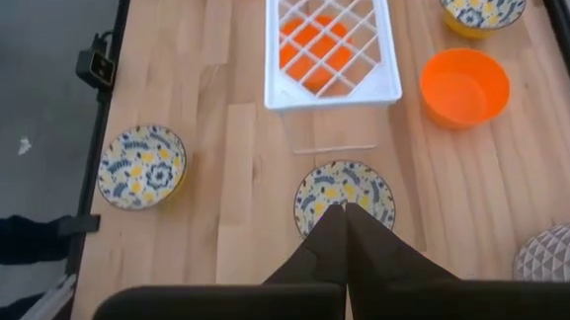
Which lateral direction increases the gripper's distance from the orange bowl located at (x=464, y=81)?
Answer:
left
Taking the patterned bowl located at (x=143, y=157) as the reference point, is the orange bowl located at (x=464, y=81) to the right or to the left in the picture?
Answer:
right
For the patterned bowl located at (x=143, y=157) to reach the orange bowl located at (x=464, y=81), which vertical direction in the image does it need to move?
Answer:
up
